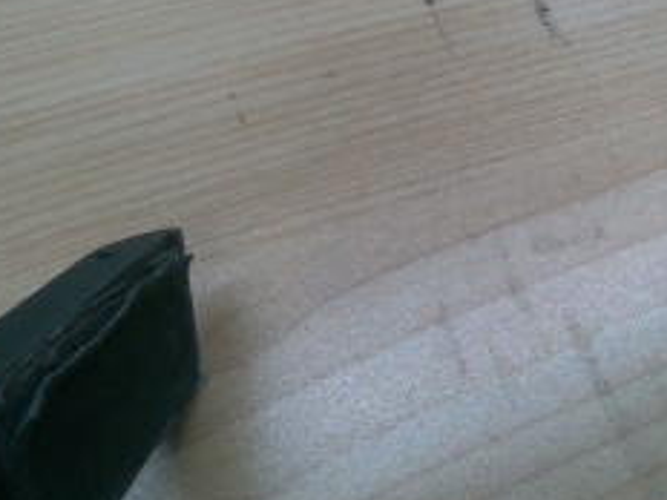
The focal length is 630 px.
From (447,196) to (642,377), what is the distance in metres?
0.043

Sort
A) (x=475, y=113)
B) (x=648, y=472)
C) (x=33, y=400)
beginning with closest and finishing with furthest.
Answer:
1. (x=33, y=400)
2. (x=648, y=472)
3. (x=475, y=113)

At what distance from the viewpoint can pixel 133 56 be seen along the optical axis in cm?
13.1

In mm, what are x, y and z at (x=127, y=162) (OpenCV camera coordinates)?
(-37, -16, 121)

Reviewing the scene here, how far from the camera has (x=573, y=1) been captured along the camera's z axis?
0.397 ft

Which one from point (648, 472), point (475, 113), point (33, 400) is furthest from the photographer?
point (475, 113)

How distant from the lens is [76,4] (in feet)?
0.455

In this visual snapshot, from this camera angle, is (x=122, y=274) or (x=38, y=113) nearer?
(x=122, y=274)

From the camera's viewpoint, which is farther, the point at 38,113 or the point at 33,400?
the point at 38,113

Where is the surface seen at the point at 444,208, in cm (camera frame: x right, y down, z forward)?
(1.9, -0.7, 10.7)

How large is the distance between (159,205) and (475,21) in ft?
0.233

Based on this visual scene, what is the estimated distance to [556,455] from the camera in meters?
0.089

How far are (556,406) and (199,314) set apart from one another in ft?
0.191

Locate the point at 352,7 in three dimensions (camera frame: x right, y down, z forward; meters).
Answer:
(0.004, -0.051, 0.128)

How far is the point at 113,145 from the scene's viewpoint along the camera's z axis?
0.123 m

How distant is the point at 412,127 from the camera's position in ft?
0.376

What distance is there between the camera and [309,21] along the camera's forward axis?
0.128 meters

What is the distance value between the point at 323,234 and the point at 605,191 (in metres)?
0.050

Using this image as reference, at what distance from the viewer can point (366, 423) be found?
9.5cm

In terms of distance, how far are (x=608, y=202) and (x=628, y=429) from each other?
3.8 cm

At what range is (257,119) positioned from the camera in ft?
0.395

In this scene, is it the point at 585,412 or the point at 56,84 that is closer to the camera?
the point at 585,412
